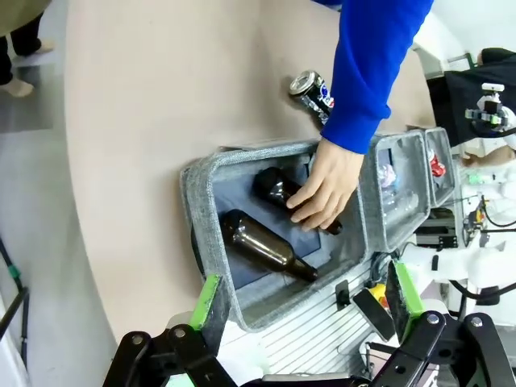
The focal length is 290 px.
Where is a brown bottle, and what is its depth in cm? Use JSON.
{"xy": [244, 234], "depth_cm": 38.8}
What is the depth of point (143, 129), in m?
0.358
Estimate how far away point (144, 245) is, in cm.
35.4
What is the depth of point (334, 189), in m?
0.414
